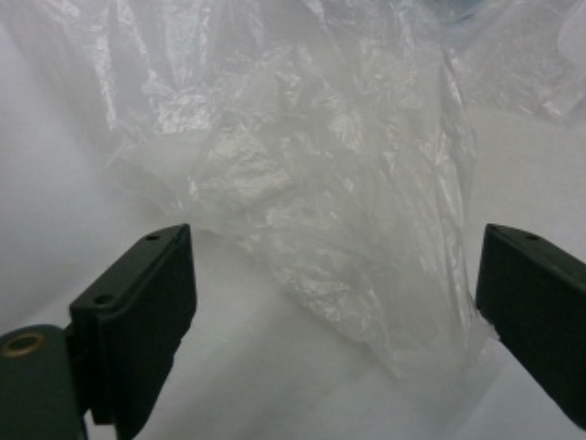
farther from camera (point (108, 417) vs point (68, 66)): point (68, 66)
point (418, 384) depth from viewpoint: 130mm
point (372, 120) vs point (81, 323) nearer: point (81, 323)
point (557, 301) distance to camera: 72mm
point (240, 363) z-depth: 132mm
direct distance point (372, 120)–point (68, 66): 149mm
